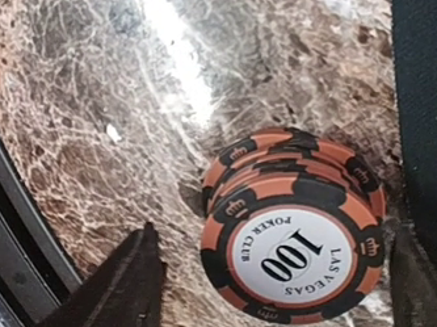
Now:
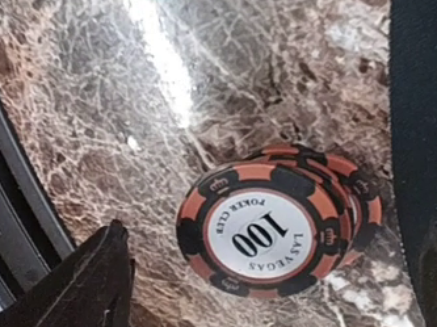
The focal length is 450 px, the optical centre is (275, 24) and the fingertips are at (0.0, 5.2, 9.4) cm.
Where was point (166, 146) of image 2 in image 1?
[147, 134]
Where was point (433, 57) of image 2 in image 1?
out of view
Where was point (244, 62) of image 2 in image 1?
[228, 36]
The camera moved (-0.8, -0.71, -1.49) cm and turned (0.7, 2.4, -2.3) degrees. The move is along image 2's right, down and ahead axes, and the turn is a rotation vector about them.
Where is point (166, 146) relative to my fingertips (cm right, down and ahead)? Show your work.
Same point in image 1: (147, 134)
Lens distortion: small
Without the rotation = (147, 134) rotated by (-0.7, -2.4, 2.3) degrees = (121, 136)
Disparity in x = 121 - 166 = -45 px
Pixels from centre = 121 - 275 = -154 px
Depth = (focal length * move right - pixels from centre * move ahead) / disparity = (450 * (-0.8) - (-154) * (-1.49)) / (-45) = (-360 - 229.46) / (-45) = -589.46 / (-45) = 13.1 cm
Right of the camera: about -3.3 cm
Down from the camera: about 3.7 cm
Offset = (right, down, depth) - fingertips = (-3.3, 3.7, 13.1) - (0.0, 5.2, 9.4) = (-3.3, -1.5, 3.7) cm
Between the fingers? no
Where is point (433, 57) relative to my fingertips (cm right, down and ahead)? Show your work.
Same point in image 1: out of view, so can't triangulate
Depth: about 12.3 cm
Right of the camera: about 4.5 cm
Down from the camera: about 0.9 cm
Offset = (right, down, depth) - fingertips = (4.5, 0.9, 12.3) - (0.0, 5.2, 9.4) = (4.5, -4.3, 2.9) cm
Between the fingers? no
